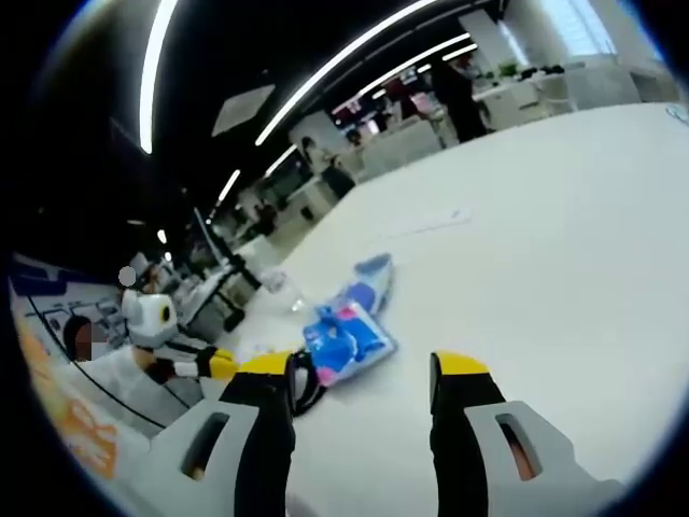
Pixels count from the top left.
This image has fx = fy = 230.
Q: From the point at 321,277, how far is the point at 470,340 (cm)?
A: 42.2 centimetres.
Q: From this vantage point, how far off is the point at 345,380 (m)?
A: 0.273 metres.
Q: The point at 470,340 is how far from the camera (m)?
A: 0.218 metres.
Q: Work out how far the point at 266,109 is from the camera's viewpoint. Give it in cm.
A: 341.6 centimetres.
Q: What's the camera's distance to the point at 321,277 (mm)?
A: 577 millimetres.
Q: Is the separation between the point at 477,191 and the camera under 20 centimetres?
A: Nope.
